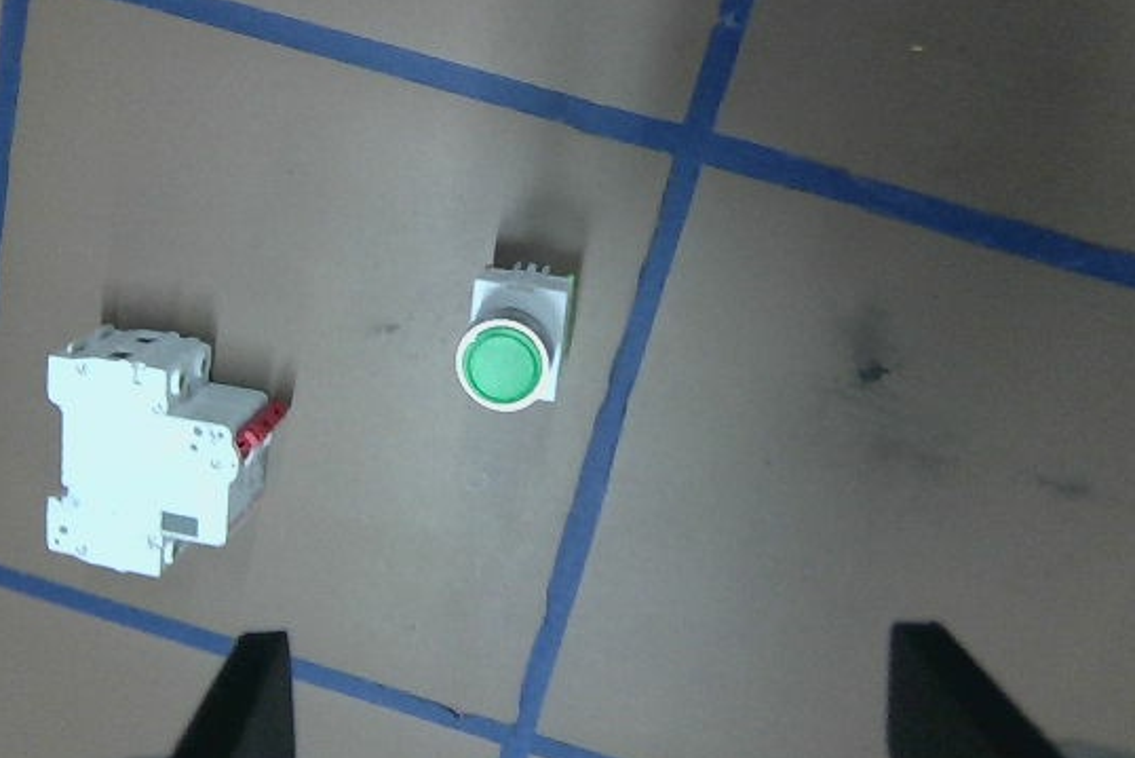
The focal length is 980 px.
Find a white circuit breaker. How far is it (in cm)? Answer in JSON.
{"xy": [165, 444], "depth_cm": 32.7}
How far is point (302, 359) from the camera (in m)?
0.356
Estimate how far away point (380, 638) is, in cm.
37.9
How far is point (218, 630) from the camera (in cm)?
38.8
